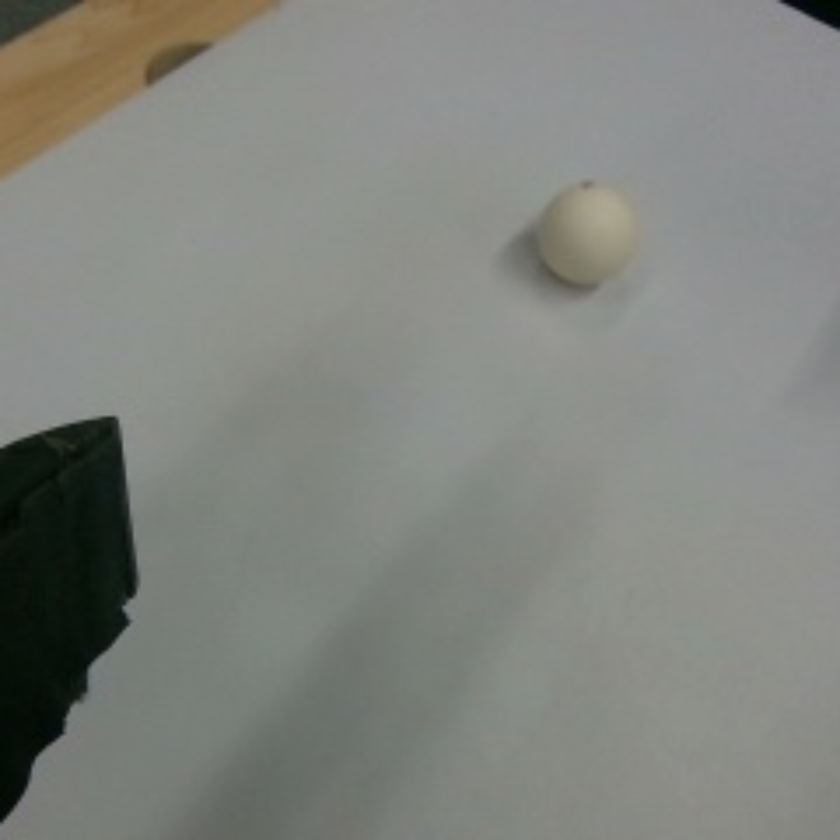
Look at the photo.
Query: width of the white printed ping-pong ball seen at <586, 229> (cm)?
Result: 3.9 centimetres
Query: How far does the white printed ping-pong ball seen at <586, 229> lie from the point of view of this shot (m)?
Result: 0.293 metres
